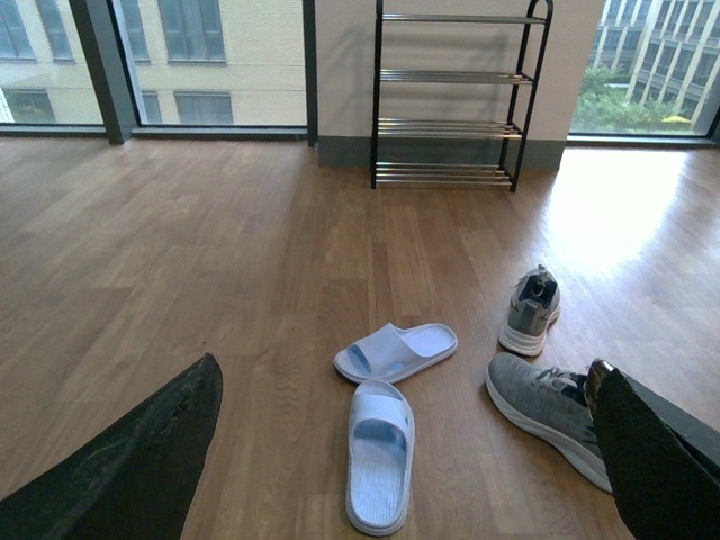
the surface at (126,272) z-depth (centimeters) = 105.6
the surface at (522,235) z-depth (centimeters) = 124.1
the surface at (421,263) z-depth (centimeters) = 110.7
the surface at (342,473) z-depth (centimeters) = 63.5
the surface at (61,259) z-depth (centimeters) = 110.4
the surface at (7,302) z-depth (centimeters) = 95.8
